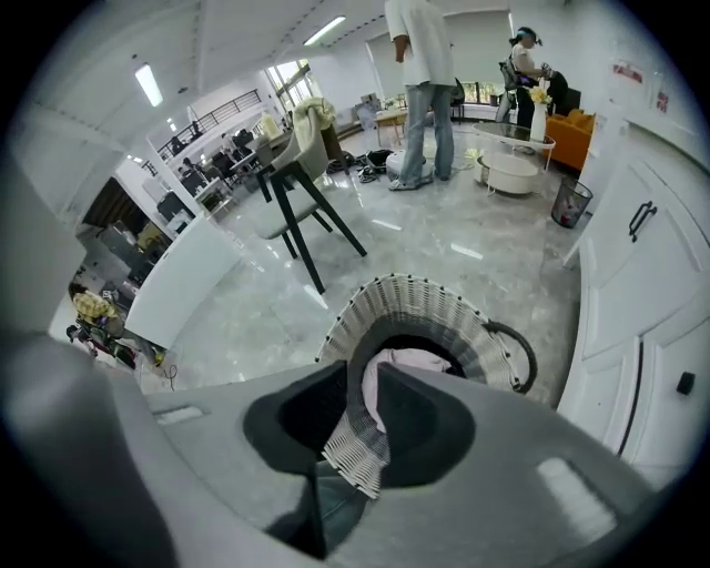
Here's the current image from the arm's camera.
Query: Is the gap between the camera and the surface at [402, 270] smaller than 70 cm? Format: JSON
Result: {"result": false}
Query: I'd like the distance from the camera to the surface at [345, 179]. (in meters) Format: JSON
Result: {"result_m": 1.903}
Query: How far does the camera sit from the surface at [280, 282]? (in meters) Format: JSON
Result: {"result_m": 1.162}
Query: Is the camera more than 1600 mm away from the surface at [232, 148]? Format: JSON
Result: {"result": true}
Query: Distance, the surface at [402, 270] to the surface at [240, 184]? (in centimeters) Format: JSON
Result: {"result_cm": 503.0}
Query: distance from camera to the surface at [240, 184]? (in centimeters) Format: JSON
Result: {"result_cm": 360.9}
